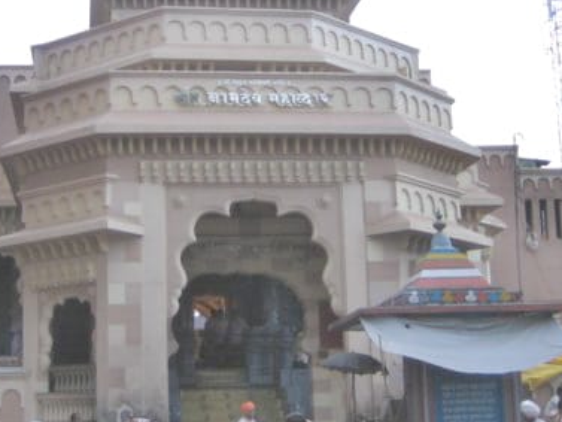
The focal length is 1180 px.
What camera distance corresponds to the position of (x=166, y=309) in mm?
18617

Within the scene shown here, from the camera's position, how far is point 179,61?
818 inches

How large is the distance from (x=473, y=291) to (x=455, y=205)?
683 cm

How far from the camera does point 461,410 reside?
1447cm

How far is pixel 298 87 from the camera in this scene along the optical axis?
1988cm

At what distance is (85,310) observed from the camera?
24.4m

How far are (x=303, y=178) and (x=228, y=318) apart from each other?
4.27 meters

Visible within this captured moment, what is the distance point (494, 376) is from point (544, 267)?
1738 centimetres

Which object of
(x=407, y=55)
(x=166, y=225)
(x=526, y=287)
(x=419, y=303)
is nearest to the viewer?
(x=419, y=303)

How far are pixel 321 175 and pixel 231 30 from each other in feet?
11.9

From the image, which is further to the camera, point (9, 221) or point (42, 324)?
point (9, 221)

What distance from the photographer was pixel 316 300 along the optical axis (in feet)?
69.2

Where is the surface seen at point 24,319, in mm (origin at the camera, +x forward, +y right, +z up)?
(19714, -4288, -1824)

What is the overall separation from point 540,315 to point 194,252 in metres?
8.54

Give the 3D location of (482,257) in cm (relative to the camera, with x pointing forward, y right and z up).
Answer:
(2474, 414, -95)

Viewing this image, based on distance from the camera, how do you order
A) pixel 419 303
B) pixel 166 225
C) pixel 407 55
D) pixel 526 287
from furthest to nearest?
pixel 526 287
pixel 407 55
pixel 166 225
pixel 419 303

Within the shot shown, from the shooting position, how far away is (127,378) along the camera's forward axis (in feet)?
60.0

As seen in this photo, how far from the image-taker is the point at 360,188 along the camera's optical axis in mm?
19617

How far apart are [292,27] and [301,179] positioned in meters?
3.50

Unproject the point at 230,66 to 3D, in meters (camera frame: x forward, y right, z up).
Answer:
(21.21, -0.91, 2.60)

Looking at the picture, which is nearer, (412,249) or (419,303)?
(419,303)

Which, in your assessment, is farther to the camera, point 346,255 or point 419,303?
point 346,255

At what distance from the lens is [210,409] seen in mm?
20622
